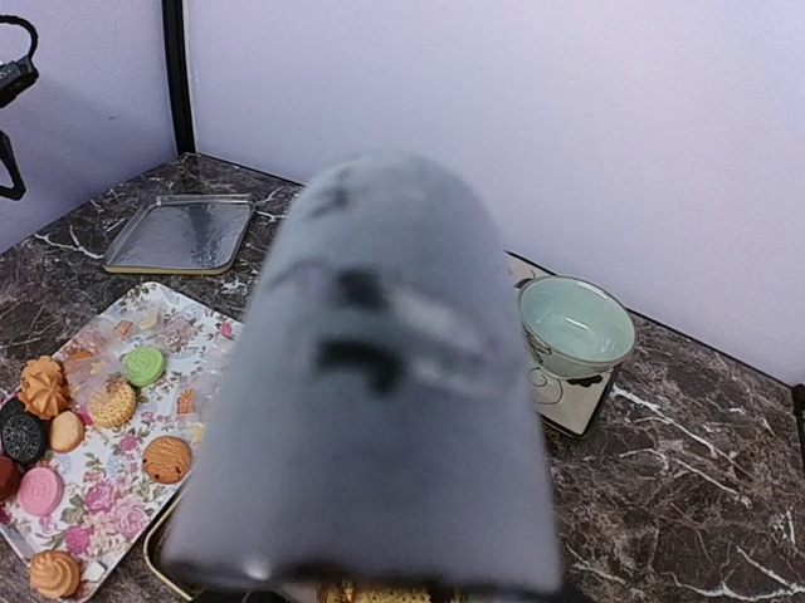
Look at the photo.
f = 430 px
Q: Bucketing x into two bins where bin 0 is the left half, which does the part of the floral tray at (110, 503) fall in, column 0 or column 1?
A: column 0
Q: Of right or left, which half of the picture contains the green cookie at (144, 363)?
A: left
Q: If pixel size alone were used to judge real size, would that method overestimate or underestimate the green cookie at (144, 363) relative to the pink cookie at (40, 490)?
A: underestimate
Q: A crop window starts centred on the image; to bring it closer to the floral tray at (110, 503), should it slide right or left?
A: left
